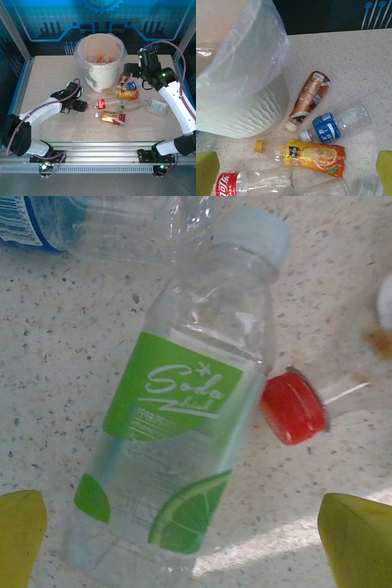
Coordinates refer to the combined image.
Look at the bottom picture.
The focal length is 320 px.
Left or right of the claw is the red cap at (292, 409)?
right
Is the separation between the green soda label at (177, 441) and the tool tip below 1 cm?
no
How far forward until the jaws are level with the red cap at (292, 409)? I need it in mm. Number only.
44
